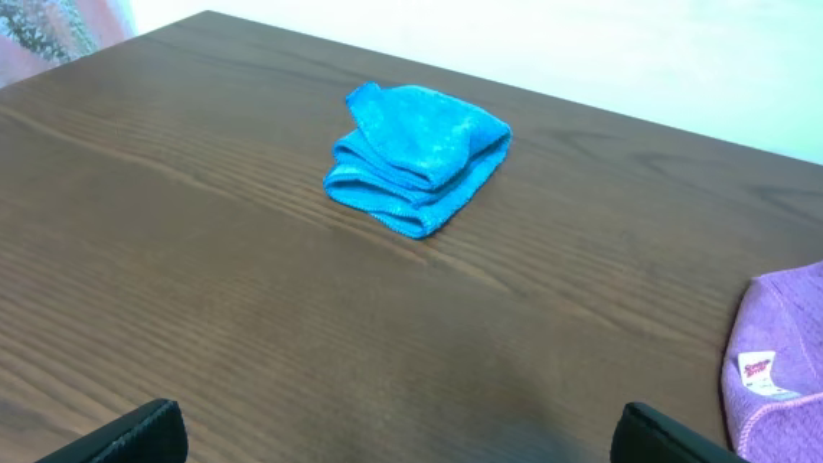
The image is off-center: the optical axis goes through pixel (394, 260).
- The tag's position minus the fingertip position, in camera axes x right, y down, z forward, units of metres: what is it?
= 0.224, 0.028, 0.191
